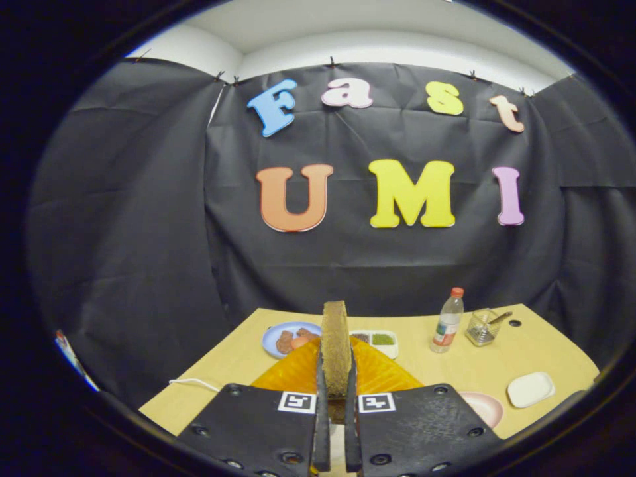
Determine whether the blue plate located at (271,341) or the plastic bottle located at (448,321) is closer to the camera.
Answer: The plastic bottle
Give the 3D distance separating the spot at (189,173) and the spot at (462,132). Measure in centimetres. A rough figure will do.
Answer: 123 cm
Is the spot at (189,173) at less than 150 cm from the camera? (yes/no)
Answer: Yes
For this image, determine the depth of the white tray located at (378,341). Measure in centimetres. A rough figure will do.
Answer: 55 cm
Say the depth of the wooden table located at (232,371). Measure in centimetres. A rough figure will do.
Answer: 41 cm
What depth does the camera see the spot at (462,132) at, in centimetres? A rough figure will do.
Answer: 67 cm
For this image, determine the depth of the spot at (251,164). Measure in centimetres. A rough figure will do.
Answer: 86 cm
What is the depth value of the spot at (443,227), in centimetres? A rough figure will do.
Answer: 75 cm
